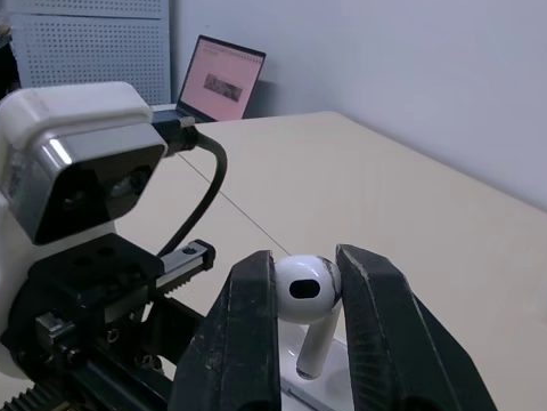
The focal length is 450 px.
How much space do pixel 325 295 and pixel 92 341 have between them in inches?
3.72

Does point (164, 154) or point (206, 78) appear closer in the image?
point (164, 154)

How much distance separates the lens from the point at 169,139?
16.3cm

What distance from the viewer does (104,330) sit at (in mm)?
152

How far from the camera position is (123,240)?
17.8 cm

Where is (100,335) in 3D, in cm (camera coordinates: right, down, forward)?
(-5.9, 4.5, 15.0)

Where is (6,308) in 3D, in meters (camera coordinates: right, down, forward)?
(-0.096, 0.037, 0.156)

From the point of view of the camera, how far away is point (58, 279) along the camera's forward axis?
15.0 centimetres

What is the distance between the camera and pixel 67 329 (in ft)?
0.47

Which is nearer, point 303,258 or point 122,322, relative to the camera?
point 303,258

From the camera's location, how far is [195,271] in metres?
0.19

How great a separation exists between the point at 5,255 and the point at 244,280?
110 mm

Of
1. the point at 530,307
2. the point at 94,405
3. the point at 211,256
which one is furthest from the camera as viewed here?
the point at 530,307

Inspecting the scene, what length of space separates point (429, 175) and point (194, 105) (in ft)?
2.45

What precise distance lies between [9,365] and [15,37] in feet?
4.72

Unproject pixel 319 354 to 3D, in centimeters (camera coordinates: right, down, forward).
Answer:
(1.2, 3.7, 11.0)

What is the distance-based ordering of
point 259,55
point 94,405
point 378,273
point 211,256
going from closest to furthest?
1. point 378,273
2. point 94,405
3. point 211,256
4. point 259,55

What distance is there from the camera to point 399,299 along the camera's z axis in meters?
0.07

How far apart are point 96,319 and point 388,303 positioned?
0.359 ft

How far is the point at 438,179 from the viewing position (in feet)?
2.26

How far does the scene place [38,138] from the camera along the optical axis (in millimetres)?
123

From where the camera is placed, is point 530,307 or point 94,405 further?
point 530,307
